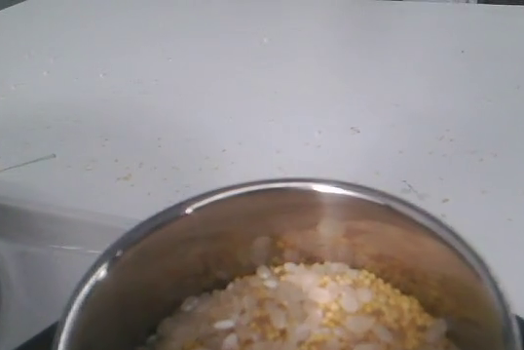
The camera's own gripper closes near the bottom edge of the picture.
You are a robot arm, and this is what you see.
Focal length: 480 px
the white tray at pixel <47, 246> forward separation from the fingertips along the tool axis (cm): 8
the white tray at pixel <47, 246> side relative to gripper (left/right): left
